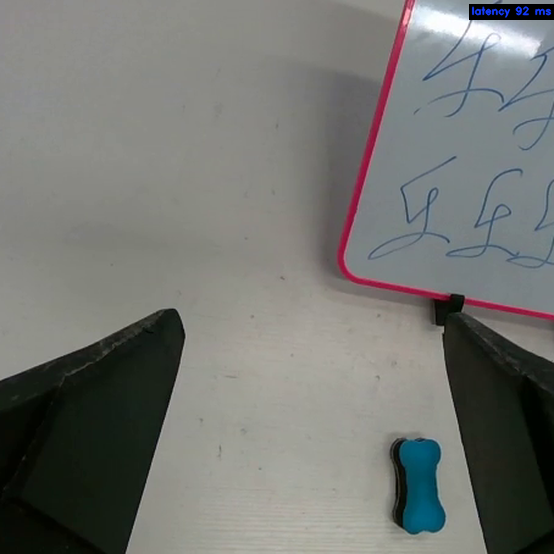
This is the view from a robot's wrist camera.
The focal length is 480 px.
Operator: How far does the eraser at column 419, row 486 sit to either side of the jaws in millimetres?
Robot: 80 right
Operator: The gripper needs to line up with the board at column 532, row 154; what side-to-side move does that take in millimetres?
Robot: 174 right
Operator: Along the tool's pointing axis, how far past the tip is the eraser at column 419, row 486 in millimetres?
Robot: 28
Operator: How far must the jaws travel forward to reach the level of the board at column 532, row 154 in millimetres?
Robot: 243
